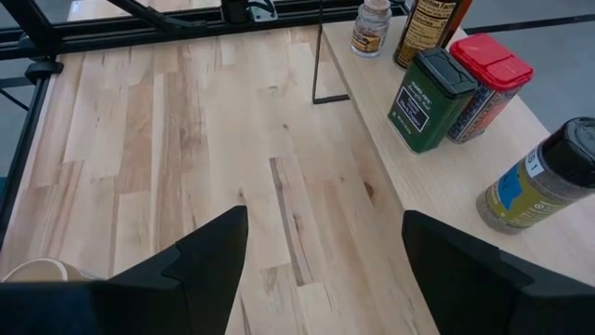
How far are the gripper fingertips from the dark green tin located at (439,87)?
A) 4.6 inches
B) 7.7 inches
B) 7.7 inches
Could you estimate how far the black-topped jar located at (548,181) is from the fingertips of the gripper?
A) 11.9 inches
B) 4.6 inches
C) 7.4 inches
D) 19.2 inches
C) 7.4 inches
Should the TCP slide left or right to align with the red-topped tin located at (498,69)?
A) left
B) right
B) right
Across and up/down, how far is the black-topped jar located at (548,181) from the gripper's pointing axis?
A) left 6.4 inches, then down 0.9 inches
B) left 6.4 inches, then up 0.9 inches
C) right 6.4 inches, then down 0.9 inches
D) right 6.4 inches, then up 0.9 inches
C) right 6.4 inches, then down 0.9 inches
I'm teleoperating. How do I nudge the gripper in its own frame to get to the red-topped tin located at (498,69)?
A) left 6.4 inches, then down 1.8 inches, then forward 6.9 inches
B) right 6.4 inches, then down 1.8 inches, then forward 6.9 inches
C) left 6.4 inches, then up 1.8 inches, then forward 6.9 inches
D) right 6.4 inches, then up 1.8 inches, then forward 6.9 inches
D) right 6.4 inches, then up 1.8 inches, then forward 6.9 inches
